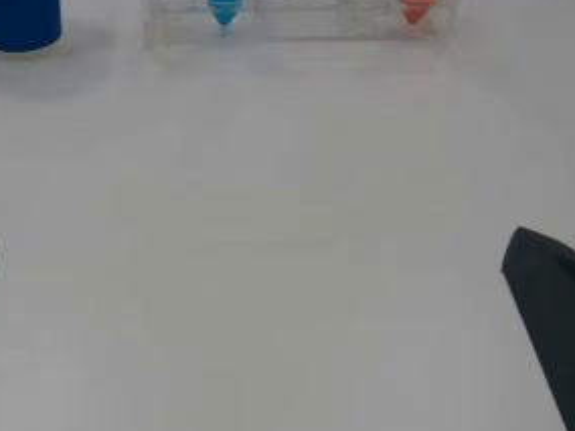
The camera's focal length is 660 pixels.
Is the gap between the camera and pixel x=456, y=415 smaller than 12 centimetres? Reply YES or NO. NO.
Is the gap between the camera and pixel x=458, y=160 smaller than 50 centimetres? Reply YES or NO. YES.
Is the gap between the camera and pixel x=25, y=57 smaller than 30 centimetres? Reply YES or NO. NO.
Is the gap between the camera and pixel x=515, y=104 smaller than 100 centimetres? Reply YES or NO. YES.
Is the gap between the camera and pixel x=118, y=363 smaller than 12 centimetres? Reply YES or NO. NO.
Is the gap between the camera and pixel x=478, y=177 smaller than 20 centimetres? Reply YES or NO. NO.
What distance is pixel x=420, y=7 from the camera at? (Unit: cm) 52.1
